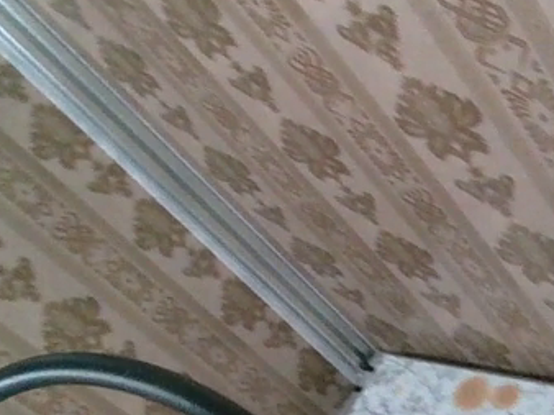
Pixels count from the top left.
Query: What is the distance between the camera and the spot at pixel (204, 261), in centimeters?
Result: About 72.5 centimeters.
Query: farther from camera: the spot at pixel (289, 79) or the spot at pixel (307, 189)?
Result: Looks like the spot at pixel (307, 189).
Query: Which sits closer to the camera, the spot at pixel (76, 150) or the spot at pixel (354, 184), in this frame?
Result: It's the spot at pixel (354, 184).
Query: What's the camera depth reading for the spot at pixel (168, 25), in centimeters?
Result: I'd estimate 50.7 centimeters.
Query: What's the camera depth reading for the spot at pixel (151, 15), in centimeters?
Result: That's 51.1 centimeters.
